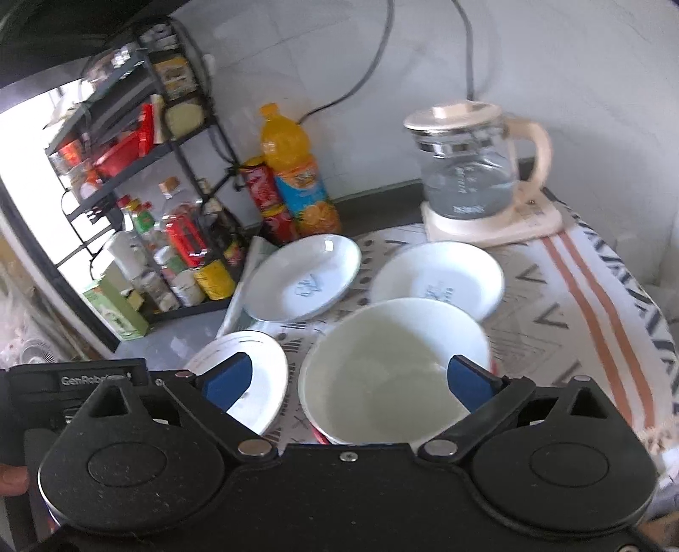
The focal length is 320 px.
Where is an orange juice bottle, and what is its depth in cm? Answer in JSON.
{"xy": [286, 146], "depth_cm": 49.8}
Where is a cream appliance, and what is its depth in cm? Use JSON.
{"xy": [477, 202], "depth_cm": 41.2}
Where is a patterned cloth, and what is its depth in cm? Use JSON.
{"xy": [573, 313], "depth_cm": 31.7}
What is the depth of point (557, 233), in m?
0.423
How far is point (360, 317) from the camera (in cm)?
30.4
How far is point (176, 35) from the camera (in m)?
0.398
